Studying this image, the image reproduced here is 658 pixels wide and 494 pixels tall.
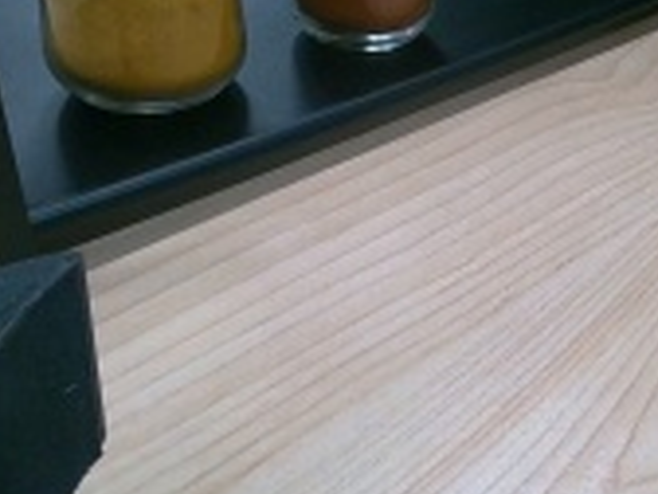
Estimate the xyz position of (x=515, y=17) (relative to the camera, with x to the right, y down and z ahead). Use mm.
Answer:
(86, -105, 383)

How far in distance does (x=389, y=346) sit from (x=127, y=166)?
0.11 meters

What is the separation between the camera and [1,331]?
7.9 cm

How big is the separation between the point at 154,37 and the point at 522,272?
0.466 feet

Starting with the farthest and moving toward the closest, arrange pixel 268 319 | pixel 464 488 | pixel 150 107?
pixel 150 107, pixel 268 319, pixel 464 488

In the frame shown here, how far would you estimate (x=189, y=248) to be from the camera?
0.27m

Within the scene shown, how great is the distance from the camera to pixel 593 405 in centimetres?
21.5

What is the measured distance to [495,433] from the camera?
208 mm

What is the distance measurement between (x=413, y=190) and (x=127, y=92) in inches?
4.03

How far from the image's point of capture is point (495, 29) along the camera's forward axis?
372 mm

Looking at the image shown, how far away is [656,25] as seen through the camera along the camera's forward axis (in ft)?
1.35

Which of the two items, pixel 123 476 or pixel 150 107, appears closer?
pixel 123 476

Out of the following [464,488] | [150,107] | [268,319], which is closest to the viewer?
[464,488]

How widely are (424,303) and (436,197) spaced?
5.5cm

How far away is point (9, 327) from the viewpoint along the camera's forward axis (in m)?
0.08

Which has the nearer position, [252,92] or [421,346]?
[421,346]

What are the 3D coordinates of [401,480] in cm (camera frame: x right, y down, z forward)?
(1.7, 5.4, 19.8)

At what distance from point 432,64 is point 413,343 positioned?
150 millimetres

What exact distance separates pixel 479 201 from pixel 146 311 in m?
0.12

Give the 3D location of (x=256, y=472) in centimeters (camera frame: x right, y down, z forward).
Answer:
(-1.6, 5.2, 20.1)

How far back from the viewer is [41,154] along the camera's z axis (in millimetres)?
287

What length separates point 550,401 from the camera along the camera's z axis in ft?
0.71

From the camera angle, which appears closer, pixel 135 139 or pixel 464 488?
pixel 464 488
